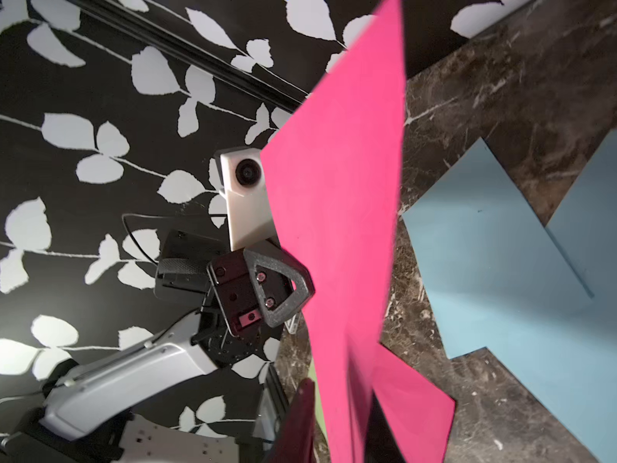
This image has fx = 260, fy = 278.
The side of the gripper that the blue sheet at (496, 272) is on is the right.
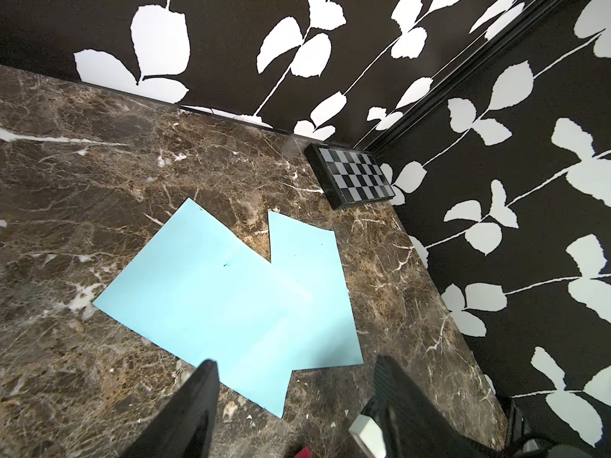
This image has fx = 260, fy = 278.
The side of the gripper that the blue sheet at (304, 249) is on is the right.
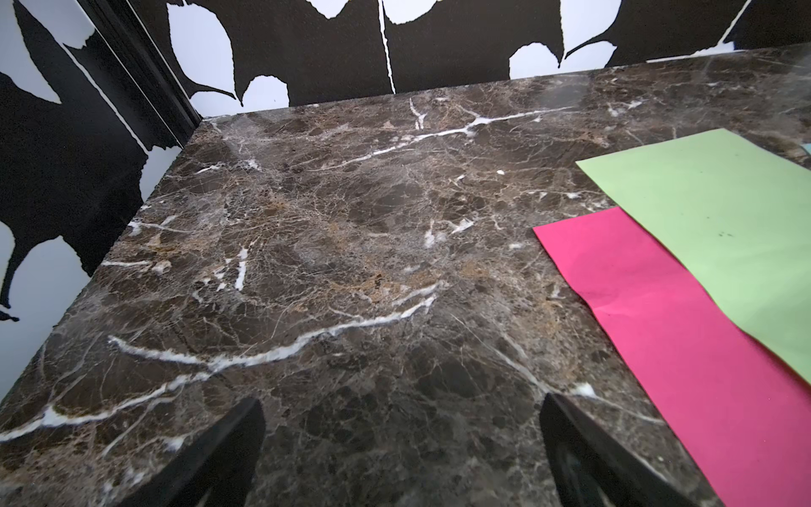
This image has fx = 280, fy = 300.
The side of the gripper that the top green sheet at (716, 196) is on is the right.
